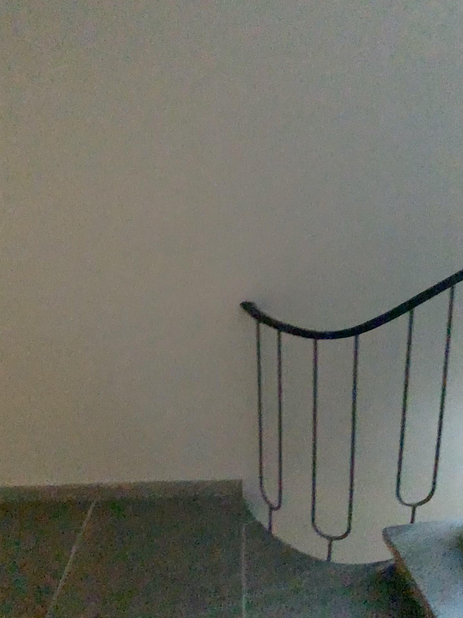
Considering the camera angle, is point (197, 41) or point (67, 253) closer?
point (197, 41)

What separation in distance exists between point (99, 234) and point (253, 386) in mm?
899

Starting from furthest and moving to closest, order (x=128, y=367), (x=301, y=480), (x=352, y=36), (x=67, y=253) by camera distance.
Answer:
(x=301, y=480) → (x=128, y=367) → (x=67, y=253) → (x=352, y=36)

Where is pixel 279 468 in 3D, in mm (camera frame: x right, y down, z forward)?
(220, 741, 2291)

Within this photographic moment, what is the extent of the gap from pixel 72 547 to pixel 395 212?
184 cm

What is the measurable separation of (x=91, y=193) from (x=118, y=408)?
3.02 ft

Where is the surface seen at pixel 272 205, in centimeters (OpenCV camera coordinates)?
(16, -38, 199)

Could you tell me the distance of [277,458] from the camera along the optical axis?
2.28m

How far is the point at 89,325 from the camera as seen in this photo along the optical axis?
213cm

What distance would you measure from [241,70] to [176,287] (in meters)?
0.85

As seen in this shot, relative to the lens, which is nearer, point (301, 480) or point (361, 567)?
point (361, 567)

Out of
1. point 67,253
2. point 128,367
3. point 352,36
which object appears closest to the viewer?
point 352,36

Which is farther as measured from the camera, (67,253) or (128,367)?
(128,367)

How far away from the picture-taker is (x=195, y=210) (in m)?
1.99

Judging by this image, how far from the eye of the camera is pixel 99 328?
2.13 m

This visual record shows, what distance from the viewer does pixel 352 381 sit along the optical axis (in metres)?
2.20

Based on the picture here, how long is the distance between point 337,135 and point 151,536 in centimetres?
174

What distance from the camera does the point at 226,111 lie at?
1883 mm

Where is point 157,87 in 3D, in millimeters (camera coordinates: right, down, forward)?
(-267, -780, 1859)

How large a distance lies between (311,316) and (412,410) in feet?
2.02

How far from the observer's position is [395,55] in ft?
5.99

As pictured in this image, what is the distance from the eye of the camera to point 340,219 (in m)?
2.00

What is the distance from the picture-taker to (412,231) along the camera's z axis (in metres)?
2.01
